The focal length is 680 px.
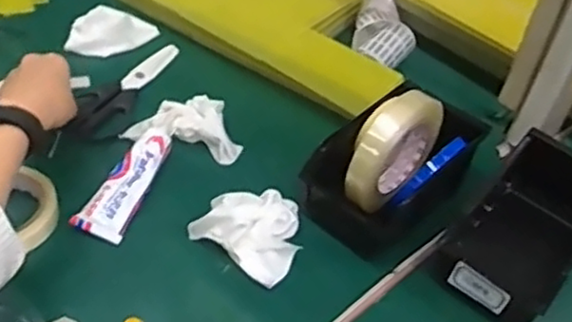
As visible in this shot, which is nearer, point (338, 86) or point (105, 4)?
point (338, 86)

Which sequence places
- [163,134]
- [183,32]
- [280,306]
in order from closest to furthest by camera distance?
[280,306] → [163,134] → [183,32]

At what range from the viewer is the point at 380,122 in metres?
0.58

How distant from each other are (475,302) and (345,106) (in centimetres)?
25.4

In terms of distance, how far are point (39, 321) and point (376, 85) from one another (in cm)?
41.3

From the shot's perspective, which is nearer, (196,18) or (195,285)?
(195,285)

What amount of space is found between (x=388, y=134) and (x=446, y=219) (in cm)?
11.3

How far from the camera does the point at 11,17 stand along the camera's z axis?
32.81 inches

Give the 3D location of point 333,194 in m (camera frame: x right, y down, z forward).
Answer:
(0.044, 0.031, 0.630)

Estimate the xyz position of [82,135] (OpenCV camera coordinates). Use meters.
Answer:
(-0.209, -0.026, 0.693)

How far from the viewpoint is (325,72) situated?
0.76 meters

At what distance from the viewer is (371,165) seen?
584 mm

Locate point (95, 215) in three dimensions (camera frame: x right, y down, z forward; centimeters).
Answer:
(-17.3, 4.9, 61.2)

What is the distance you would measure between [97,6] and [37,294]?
413 mm

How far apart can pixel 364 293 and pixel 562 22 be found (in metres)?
0.30

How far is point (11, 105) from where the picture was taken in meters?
0.57

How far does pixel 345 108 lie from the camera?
0.72 meters

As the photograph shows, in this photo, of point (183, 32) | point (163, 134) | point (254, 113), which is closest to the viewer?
point (163, 134)

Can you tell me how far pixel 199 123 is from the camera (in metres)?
0.69

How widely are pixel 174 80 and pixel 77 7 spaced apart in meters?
0.18

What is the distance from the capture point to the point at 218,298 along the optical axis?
1.872 ft

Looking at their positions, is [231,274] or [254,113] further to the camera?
[254,113]

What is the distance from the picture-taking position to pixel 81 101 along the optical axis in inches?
28.58
